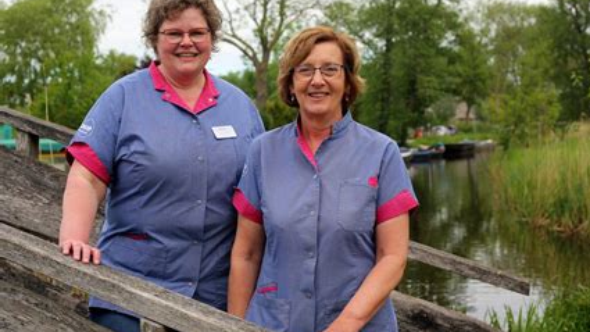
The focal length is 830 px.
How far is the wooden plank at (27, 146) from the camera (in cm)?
388.1
